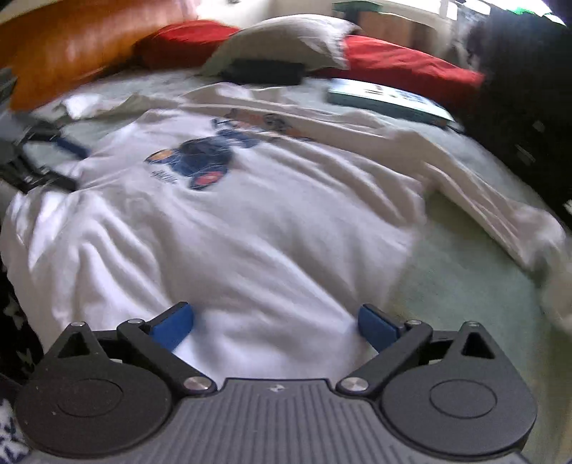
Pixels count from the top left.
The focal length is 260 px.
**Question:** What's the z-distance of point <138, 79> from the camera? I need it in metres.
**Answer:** 0.719 m.

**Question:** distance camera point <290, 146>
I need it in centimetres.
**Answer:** 27.4 cm.

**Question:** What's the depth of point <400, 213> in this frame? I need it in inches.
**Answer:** 8.1 in.

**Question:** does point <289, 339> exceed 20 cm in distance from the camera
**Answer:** No.

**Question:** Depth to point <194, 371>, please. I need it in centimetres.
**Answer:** 6.2 cm.

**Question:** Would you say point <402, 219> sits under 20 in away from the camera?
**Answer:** Yes.

